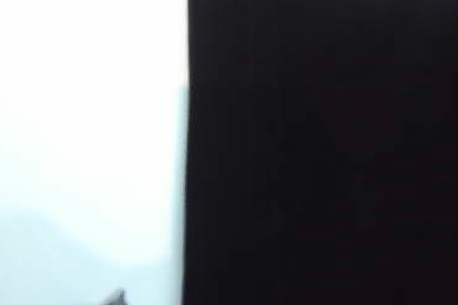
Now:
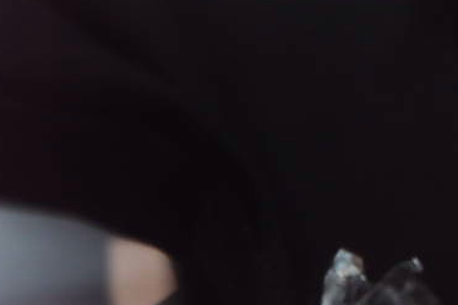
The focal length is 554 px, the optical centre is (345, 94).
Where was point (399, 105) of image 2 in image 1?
out of view
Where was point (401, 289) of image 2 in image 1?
moved
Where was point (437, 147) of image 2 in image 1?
out of view
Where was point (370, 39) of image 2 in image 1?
out of view
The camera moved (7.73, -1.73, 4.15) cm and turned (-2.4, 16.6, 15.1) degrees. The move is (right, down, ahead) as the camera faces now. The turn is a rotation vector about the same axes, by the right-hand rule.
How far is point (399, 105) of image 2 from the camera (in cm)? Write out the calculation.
Match in image 1: out of view, so can't triangulate
Estimated depth ≈ 21.1 cm
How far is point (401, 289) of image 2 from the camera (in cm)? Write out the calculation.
Match in image 1: it moved, so can't triangulate
Estimated depth ≈ 17.4 cm
